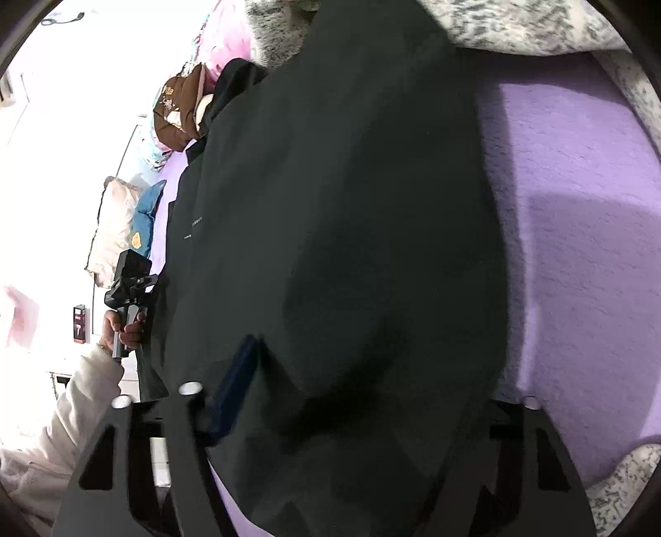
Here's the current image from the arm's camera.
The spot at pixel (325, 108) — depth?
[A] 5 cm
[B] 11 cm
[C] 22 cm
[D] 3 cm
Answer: [B]
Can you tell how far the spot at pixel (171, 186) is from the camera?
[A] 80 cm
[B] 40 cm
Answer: [A]
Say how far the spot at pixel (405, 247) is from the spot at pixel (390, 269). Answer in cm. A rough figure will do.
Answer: 1 cm
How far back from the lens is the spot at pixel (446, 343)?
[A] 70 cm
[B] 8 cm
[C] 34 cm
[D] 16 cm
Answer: [B]
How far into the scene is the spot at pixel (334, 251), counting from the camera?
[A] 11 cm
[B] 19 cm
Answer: [A]
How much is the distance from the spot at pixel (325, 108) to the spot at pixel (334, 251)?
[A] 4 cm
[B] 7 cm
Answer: [B]
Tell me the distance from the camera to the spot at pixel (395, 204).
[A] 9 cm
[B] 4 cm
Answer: [A]
